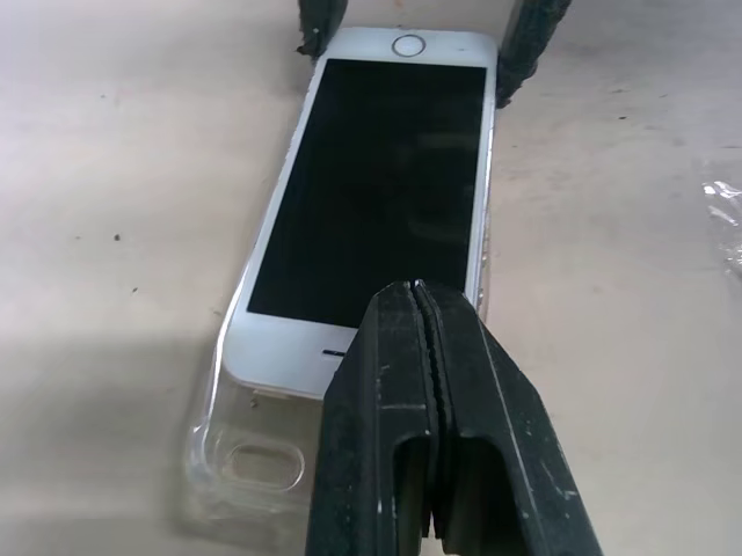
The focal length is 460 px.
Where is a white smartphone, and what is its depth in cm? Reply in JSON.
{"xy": [377, 205], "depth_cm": 11.7}
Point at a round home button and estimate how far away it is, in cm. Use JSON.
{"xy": [408, 45], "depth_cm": 14.0}
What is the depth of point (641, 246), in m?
0.117
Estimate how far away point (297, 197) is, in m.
0.121
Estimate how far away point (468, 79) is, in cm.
13.3
